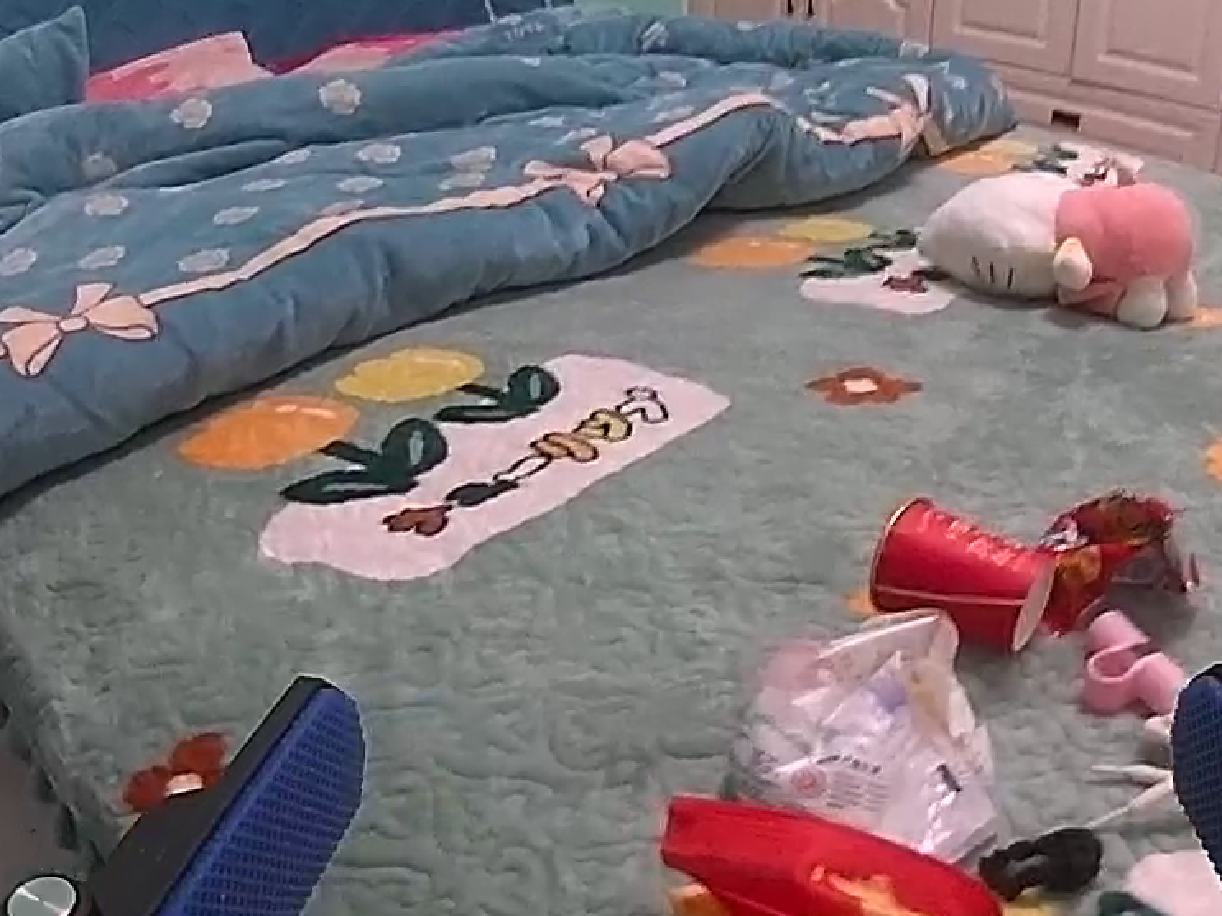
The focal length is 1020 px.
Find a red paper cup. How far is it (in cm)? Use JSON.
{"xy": [933, 563], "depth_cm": 50.3}
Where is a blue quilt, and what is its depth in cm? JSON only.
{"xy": [102, 273], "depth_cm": 74.4}
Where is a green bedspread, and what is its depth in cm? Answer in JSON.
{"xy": [550, 555], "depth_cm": 57.9}
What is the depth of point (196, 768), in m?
0.418
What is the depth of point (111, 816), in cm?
40.9
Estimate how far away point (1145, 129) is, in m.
2.312
